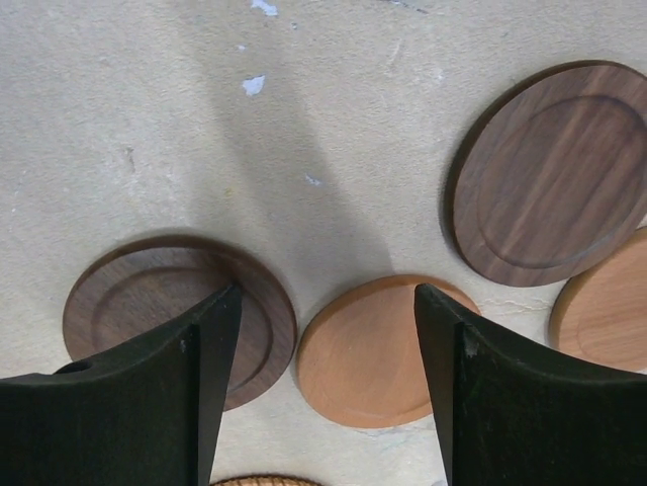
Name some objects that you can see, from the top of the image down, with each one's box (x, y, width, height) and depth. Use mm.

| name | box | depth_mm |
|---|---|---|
| dark brown wooden coaster | [447, 62, 200, 225] | 150 |
| light brown wooden coaster | [549, 228, 98, 144] | 189 |
| dark brown wooden coaster | [63, 236, 234, 174] | 146 |
| light brown wooden coaster | [296, 275, 182, 153] | 181 |

